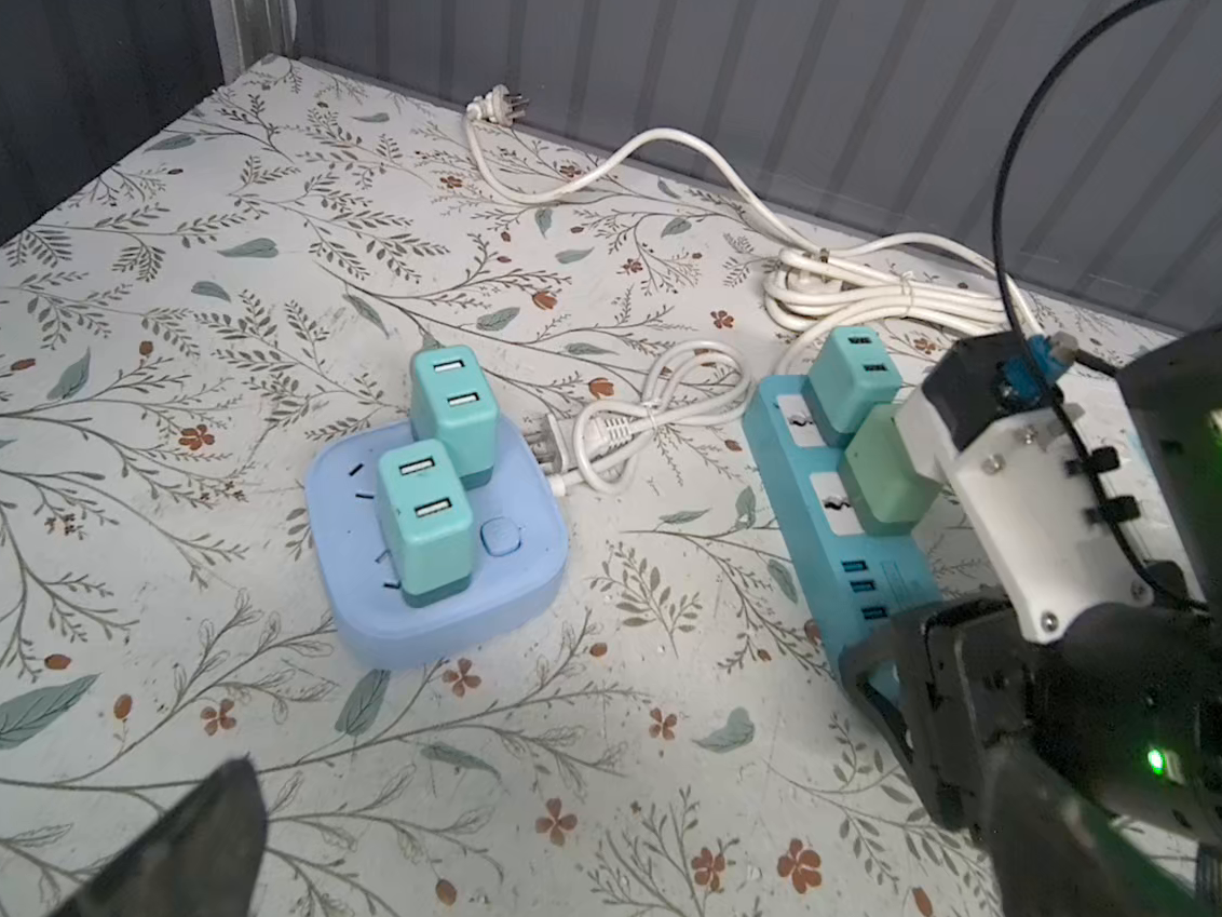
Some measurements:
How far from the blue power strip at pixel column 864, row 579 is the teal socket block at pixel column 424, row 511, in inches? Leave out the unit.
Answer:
8
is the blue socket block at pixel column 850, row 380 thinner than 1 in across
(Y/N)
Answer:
N
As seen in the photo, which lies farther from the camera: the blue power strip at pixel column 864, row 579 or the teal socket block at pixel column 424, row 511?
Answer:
blue power strip
